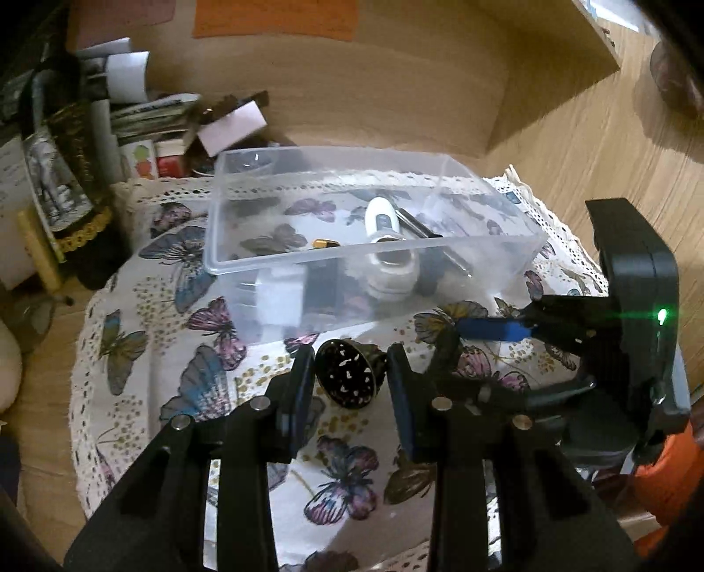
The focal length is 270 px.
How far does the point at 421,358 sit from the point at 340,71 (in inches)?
14.16

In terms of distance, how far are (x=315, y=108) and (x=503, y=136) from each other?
0.36 meters

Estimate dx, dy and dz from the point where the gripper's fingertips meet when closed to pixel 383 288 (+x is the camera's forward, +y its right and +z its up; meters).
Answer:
(0.032, 0.019, 0.033)

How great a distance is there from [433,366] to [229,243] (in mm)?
196

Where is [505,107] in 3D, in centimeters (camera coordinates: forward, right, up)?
(37.0, 29.5, 34.0)

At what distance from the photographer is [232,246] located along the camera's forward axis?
22.3 cm

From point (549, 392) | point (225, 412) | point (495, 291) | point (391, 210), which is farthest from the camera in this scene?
point (391, 210)

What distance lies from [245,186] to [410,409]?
0.26 m

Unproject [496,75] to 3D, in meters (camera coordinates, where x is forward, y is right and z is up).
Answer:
(0.325, 0.266, 0.383)

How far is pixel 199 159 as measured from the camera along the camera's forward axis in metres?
0.24

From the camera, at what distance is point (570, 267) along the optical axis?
0.31 metres

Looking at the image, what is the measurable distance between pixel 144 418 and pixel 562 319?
0.28 m

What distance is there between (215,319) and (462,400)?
6.48 inches

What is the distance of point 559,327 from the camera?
140 mm

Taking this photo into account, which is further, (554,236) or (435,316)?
(554,236)

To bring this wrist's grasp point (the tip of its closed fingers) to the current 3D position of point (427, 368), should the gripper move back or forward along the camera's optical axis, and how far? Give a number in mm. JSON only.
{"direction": "forward", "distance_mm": 41}

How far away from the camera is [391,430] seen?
139mm

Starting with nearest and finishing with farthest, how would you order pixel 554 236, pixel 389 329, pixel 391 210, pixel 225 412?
1. pixel 225 412
2. pixel 389 329
3. pixel 391 210
4. pixel 554 236

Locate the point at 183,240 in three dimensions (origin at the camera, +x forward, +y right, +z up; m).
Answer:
(0.206, -0.150, 0.039)

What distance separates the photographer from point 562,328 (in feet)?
0.45

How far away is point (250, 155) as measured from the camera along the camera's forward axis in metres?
0.21

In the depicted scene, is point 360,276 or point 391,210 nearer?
point 360,276

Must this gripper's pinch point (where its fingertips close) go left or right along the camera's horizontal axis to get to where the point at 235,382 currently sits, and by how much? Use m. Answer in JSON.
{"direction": "left", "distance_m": 0.068}

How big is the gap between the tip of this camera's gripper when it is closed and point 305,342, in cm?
4.9

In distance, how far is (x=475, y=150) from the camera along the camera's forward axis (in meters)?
0.45

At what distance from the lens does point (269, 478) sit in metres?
0.11
